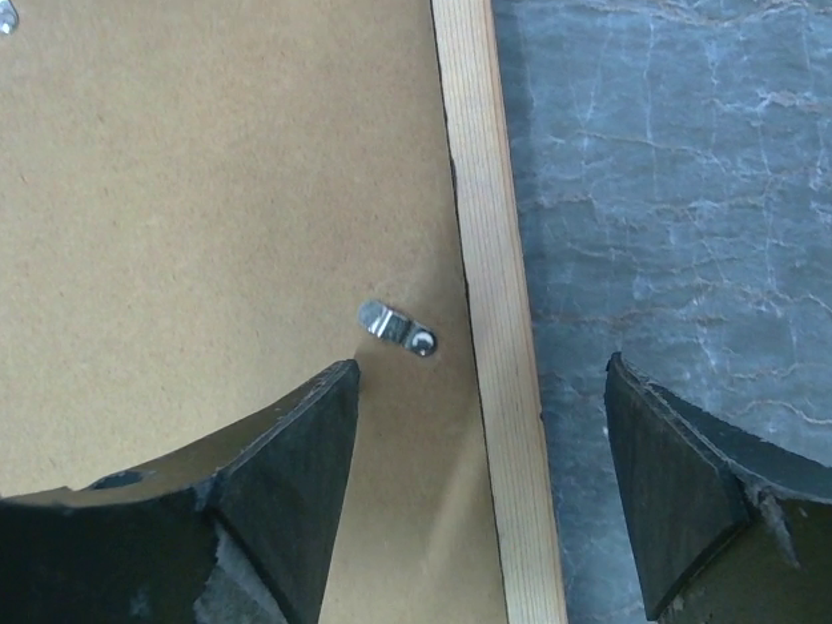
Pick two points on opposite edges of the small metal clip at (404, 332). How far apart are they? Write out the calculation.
Physical span ≈ 2.4 cm
Edges: (360, 309), (434, 349)
Span in the image = √((434 − 360)² + (349 − 309)²) = 84 px
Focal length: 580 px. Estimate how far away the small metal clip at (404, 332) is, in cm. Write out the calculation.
Distance from the camera = focal length × physical span ÷ span in the image = 580 × 2.4 ÷ 84 = 16.6 cm
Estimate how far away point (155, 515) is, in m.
0.057
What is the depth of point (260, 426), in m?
0.098
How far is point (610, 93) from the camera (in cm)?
16.5
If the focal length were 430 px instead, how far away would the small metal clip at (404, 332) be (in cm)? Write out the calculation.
Distance from the camera = focal length × physical span ÷ span in the image = 430 × 2.4 ÷ 84 = 12.3 cm
